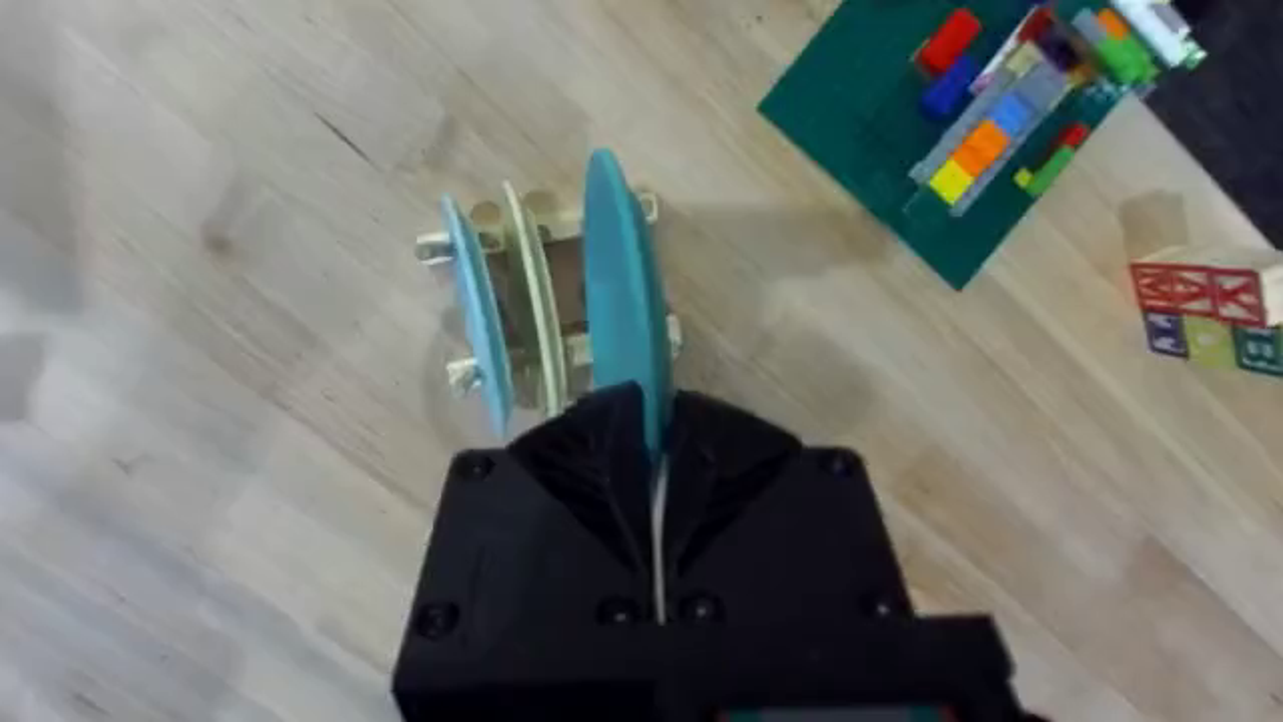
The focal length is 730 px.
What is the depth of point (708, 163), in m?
0.403
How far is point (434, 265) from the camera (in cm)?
39.3
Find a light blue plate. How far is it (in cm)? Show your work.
Location: (478, 303)
Opposite edges: (456, 203), (505, 430)
Size in the image = sqrt((505 - 456)^2 + (430 - 203)^2) = 232 px
Physical size: about 9.8 cm
Depth = focal length * physical size / size in the image = 730 * 9.8 / 232 = 30.8 cm
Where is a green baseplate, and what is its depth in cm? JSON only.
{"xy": [838, 103], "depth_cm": 40.5}
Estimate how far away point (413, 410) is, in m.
0.404
